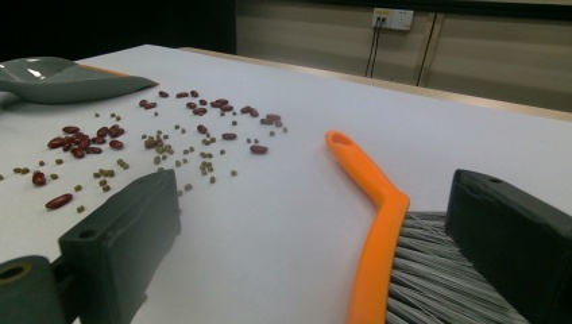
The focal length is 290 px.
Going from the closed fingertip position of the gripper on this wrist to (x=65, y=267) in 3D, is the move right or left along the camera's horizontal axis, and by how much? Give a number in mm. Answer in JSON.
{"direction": "left", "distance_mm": 53}

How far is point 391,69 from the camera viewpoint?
1401 millimetres

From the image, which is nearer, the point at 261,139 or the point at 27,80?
the point at 261,139

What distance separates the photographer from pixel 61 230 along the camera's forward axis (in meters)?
0.185

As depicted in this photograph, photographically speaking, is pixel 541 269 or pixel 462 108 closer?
pixel 541 269

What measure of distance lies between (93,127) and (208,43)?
3.539ft

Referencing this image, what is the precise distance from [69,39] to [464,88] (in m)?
1.462

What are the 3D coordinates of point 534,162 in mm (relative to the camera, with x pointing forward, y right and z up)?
(256, 220, -1)

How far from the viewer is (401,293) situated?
148mm

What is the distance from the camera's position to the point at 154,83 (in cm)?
40.8

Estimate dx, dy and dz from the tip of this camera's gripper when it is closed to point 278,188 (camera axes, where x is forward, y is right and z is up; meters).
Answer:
(0.111, -0.014, -0.014)

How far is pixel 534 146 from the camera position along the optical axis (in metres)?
0.279

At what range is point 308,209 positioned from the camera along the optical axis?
0.667 ft

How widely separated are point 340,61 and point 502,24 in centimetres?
67.1

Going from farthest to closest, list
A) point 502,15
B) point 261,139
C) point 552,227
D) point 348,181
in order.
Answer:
point 502,15 > point 261,139 > point 348,181 > point 552,227

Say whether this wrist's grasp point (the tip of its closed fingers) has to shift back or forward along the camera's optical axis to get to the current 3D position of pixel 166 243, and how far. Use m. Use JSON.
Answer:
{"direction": "back", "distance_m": 0.031}

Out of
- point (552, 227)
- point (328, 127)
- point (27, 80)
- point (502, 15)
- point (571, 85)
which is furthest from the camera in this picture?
point (571, 85)

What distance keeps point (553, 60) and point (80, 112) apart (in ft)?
4.844

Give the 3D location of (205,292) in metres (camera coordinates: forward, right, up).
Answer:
(0.150, -0.041, -0.067)

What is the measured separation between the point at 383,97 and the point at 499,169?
169mm

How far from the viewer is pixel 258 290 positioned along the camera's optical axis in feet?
0.497

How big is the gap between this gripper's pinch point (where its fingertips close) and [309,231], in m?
0.084

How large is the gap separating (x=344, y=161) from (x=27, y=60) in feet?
1.551

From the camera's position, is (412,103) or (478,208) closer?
(478,208)

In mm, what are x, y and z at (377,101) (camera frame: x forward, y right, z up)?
(369, 115, 75)

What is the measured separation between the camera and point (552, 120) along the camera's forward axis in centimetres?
32.5

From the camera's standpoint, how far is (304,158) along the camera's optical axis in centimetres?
25.9
